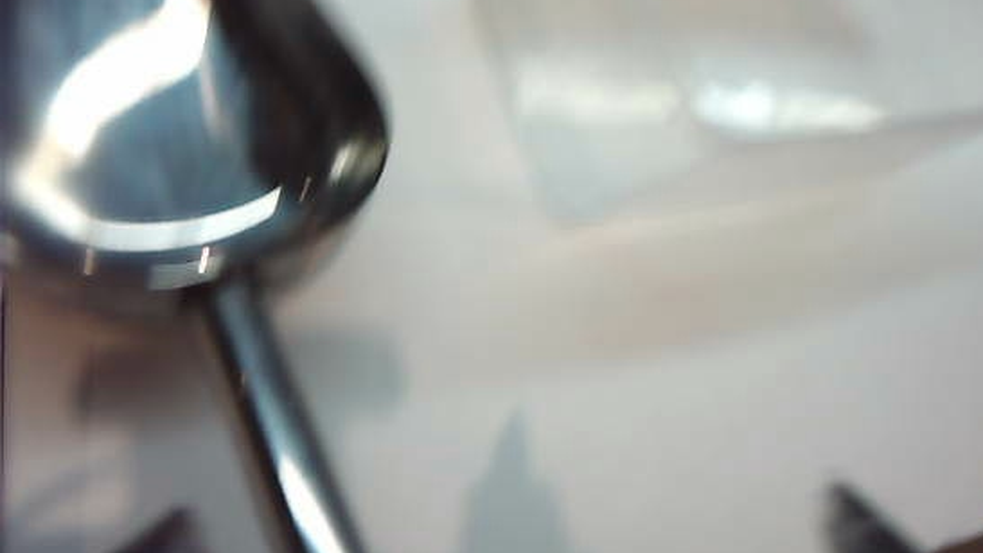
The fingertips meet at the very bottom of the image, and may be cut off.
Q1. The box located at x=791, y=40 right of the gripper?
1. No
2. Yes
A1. 2.

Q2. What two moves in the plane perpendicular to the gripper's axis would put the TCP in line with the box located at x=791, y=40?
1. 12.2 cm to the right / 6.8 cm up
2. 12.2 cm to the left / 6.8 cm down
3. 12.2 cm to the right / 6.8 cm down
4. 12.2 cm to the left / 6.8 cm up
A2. 3.

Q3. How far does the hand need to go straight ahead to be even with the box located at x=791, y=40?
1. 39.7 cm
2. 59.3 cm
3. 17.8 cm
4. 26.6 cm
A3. 1.

